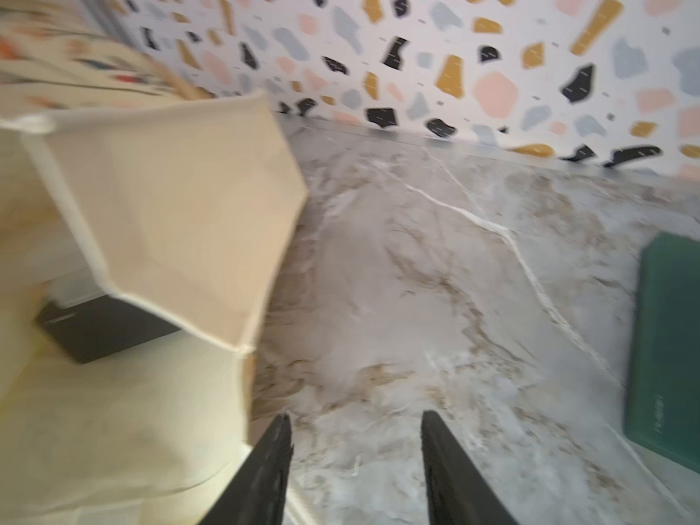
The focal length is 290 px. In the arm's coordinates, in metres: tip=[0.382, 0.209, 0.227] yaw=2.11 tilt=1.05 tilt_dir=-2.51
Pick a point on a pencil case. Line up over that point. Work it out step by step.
Pencil case: pixel (693, 355)
Where the gripper would land: (394, 453)
Error right in the picture ≈ 0.258 m
Error up in the picture ≈ 0.066 m
Picture right, in the arm's axes = (cos(yaw), sin(yaw)) = (cos(2.11), sin(2.11)) = (-0.513, 0.858)
Picture up, in the arm's axes = (-sin(yaw), cos(yaw)) = (-0.858, -0.513)
Move = error right × picture right + error up × picture up = 0.258 × (-0.513, 0.858) + 0.066 × (-0.858, -0.513) = (-0.189, 0.188) m
Target = tip + move = (0.382, 0.209) + (-0.189, 0.188) = (0.193, 0.397) m
Distance to move = √((-0.189)² + 0.188²) = 0.267 m
Already lined up (within 0.02 m)? 0.267 ≥ 0.02, so no
